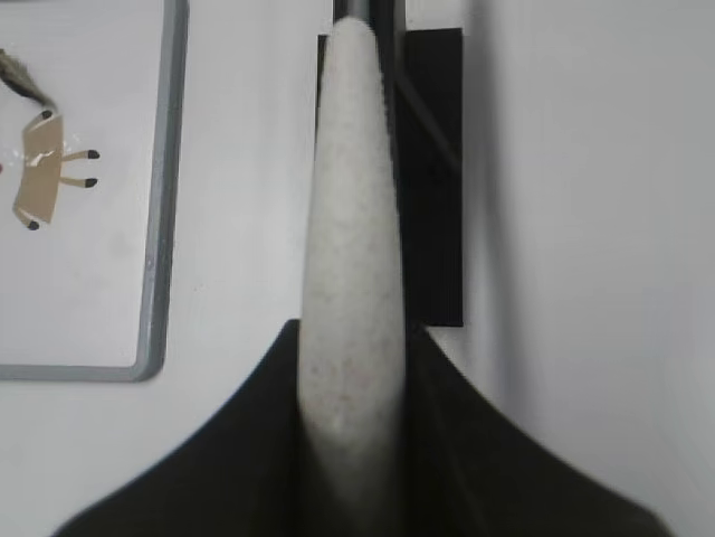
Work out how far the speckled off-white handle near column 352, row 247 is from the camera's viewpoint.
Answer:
0.095 m.
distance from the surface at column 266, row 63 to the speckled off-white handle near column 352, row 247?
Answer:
Somewhere around 0.242 m.
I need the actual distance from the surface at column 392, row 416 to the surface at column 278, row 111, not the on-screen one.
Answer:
approx 0.243 m
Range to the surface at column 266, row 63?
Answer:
Roughly 0.308 m from the viewpoint.
